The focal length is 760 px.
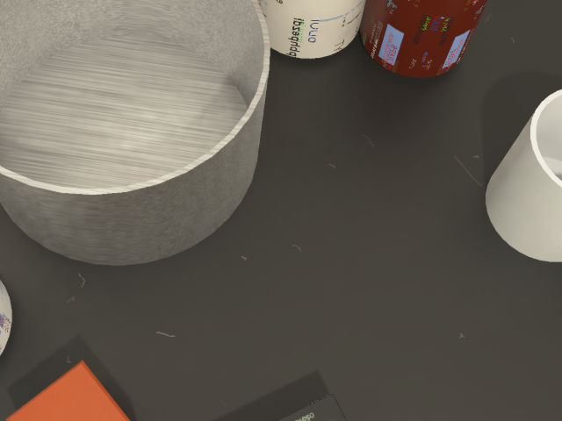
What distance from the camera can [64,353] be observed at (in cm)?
41.1

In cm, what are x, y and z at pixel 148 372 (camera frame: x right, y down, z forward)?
(-7.2, 8.8, 40.9)

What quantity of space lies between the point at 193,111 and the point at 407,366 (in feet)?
0.67

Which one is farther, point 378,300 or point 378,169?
point 378,169

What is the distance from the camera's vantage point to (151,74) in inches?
19.24

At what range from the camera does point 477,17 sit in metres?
0.46

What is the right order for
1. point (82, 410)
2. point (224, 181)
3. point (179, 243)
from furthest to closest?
point (179, 243)
point (224, 181)
point (82, 410)

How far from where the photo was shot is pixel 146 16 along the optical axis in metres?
0.48

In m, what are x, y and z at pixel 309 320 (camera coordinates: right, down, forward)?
(0.016, 0.062, 0.428)

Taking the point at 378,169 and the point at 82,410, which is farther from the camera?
the point at 378,169

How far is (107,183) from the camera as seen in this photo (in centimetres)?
45.3

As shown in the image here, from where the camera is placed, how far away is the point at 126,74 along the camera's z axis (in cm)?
48.8

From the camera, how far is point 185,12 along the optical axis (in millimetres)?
470

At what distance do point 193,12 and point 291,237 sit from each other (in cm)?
15.1

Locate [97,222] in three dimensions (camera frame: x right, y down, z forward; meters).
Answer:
(-0.091, 0.006, 0.378)

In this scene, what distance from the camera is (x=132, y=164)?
0.46 meters

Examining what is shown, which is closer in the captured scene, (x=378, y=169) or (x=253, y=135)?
(x=253, y=135)

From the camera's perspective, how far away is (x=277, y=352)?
41.9cm

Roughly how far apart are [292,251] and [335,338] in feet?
0.19

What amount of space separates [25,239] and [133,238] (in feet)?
0.26

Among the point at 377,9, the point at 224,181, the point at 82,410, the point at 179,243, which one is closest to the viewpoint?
the point at 82,410

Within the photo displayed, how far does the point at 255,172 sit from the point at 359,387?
0.14 meters
